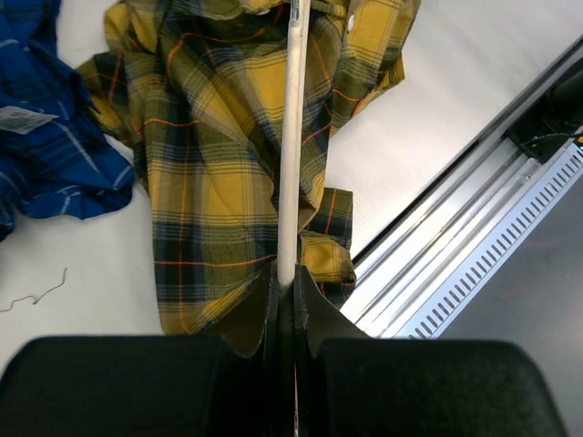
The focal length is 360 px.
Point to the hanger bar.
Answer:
[293, 137]

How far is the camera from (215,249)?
13.50 inches

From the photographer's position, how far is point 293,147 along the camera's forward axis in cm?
13.4

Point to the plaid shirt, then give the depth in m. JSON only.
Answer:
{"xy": [209, 173], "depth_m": 0.333}

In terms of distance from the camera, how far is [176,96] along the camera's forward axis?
349 mm

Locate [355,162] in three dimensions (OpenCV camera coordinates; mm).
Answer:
(82, -77, 464)

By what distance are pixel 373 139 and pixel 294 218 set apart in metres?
0.375

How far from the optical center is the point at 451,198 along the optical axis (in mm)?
470

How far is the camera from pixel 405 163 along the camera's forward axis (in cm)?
47.2

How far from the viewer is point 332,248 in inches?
16.19

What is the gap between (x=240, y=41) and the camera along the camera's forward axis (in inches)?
11.76

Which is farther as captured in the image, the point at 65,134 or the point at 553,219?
the point at 553,219

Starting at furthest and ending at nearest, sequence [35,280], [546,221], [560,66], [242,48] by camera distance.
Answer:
[560,66]
[546,221]
[35,280]
[242,48]

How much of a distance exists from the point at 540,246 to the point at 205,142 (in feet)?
1.476

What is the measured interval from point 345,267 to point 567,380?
318 mm

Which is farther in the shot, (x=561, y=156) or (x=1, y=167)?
(x=561, y=156)

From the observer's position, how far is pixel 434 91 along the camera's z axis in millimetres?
502

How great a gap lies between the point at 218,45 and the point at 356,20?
0.396 ft

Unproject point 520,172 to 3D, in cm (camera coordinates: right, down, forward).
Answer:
(31.8, -6.9, 49.1)
